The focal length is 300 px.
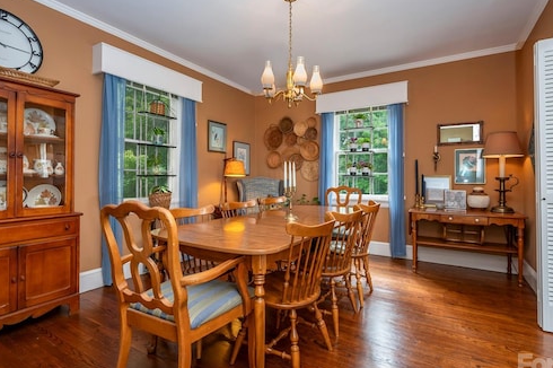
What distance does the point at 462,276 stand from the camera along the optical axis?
353 centimetres

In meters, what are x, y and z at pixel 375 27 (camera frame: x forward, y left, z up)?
(3.17, -1.04, 1.65)

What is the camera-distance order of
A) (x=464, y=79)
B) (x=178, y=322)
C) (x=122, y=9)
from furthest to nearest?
1. (x=464, y=79)
2. (x=122, y=9)
3. (x=178, y=322)

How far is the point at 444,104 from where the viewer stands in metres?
4.01

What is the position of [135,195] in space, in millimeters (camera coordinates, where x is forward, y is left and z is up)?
(3563, 1668, -135)

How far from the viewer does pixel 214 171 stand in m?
4.67

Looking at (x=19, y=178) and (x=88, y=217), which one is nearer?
(x=19, y=178)

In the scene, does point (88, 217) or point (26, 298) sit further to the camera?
point (88, 217)

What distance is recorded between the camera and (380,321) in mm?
2403

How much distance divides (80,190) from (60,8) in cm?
171

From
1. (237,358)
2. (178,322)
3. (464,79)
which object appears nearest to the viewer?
(178,322)

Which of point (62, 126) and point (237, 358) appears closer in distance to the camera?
point (237, 358)

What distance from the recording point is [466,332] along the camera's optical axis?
7.32 ft

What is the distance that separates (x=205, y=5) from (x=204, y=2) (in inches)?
1.5

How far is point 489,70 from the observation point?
3.75 metres

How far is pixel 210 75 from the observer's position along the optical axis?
452 cm

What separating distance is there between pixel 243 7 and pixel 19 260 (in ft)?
9.01

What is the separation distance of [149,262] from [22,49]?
2475mm

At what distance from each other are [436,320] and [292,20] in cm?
299

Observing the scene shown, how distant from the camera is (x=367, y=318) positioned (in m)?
2.44

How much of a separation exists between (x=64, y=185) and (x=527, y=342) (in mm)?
3661

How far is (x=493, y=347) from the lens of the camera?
204cm

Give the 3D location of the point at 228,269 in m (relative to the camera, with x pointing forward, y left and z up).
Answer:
(1.50, 0.24, -0.42)
